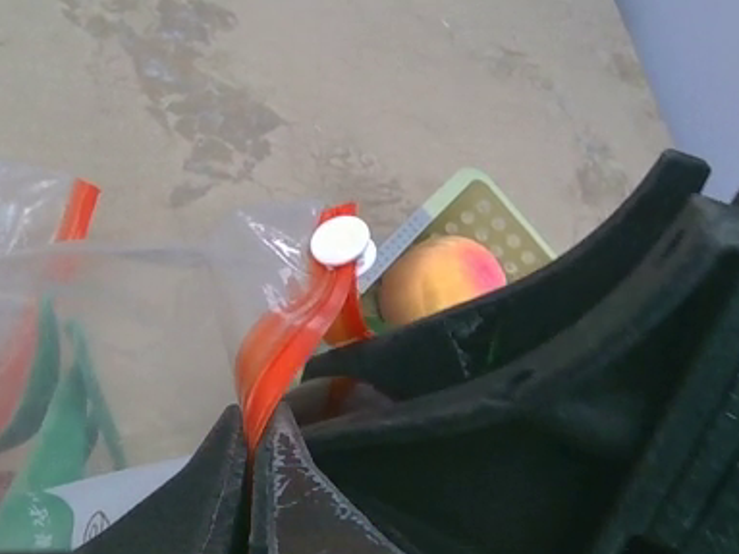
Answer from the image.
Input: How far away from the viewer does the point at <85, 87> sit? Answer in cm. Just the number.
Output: 44.3
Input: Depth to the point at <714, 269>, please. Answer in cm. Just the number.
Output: 11.1
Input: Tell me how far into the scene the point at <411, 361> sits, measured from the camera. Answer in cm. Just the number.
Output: 20.3
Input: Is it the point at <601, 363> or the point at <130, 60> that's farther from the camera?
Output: point at <130, 60>
